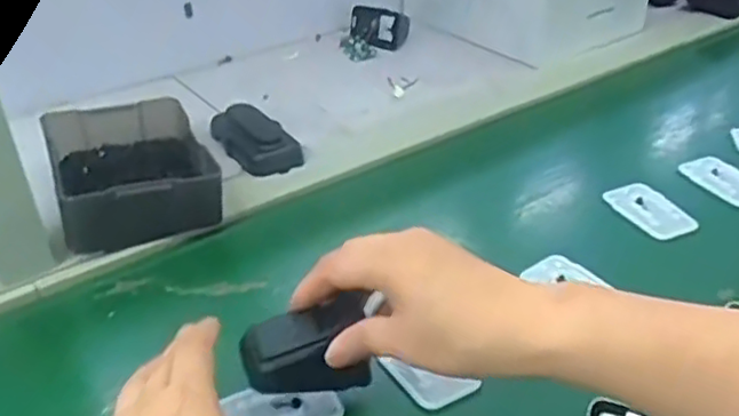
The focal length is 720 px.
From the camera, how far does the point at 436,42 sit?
33.75 inches

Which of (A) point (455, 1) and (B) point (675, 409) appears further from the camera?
(A) point (455, 1)

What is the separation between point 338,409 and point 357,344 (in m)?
0.07

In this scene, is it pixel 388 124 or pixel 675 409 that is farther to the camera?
pixel 388 124

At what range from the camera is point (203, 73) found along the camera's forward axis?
0.80 metres

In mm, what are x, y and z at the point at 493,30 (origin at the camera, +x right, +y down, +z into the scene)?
(141, -201, 821)

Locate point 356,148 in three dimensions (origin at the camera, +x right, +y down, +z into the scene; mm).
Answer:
(-12, -54, 654)

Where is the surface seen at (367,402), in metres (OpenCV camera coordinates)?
(-0.001, 0.116, 0.431)

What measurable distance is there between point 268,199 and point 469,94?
26.4 centimetres

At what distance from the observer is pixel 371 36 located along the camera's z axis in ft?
2.80

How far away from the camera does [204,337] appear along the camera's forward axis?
0.35 meters

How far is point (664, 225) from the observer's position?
554 millimetres

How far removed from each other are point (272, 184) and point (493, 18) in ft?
1.18

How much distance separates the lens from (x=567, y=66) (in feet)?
2.66

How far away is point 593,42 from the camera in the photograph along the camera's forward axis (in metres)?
0.82

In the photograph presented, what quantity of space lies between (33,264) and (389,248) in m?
0.29

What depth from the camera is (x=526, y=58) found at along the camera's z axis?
0.80 meters

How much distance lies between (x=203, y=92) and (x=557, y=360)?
1.830ft

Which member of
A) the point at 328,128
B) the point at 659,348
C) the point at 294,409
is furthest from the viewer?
the point at 328,128

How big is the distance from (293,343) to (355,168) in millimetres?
275

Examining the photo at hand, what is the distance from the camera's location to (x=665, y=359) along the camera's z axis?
28.1 centimetres

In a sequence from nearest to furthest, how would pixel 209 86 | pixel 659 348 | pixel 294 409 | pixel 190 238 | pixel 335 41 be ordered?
pixel 659 348
pixel 294 409
pixel 190 238
pixel 209 86
pixel 335 41

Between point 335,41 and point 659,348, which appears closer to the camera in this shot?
point 659,348
